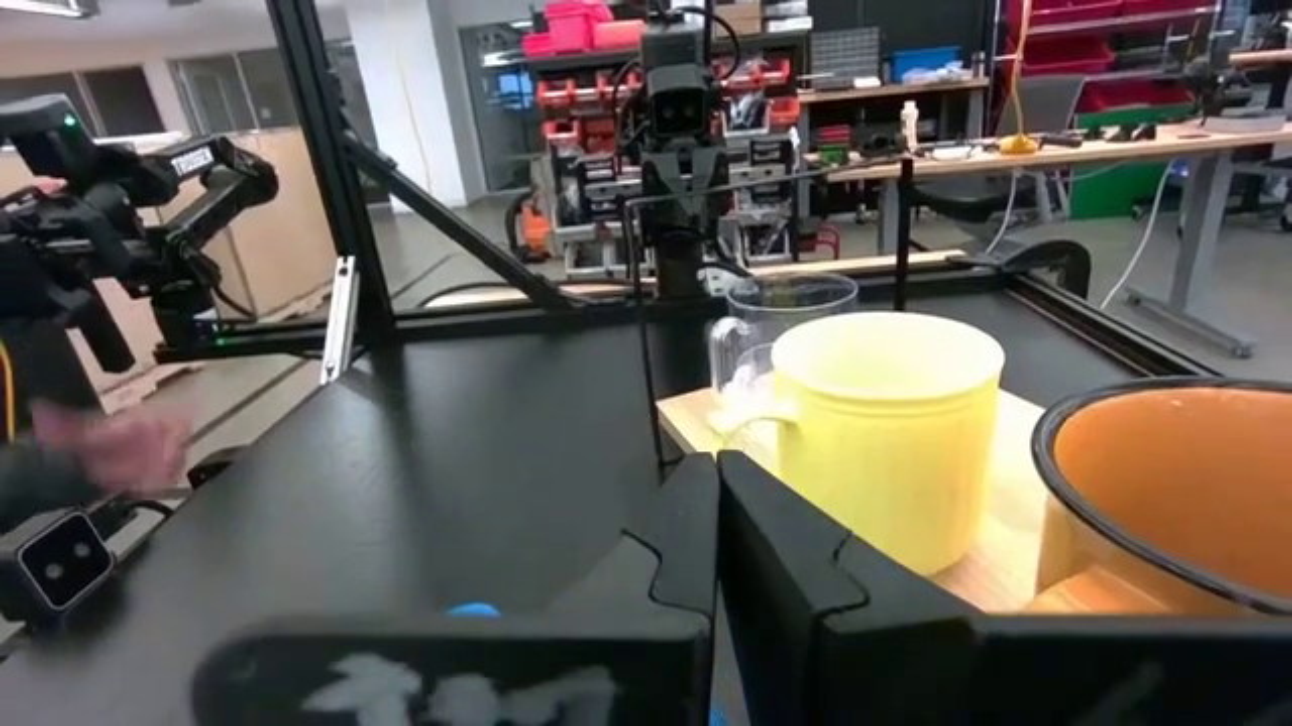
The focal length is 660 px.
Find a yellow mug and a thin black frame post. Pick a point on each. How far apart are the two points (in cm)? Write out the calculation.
Yellow mug: pixel (885, 376), depth: about 23.6 cm
Thin black frame post: pixel (307, 93), depth: about 65.2 cm
Offset across the image: about 50.8 cm
Depth offset = 65.2 - 23.6 = 41.6 cm
Total distance = sqrt(offset across the image^2 + depth offset^2) = sqrt(50.8^2 + 41.6^2) = 65.7 cm
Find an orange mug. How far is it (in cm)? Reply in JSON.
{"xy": [1159, 452], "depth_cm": 19.1}
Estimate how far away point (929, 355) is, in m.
0.24
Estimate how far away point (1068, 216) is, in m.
3.60
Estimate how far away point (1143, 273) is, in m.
2.92
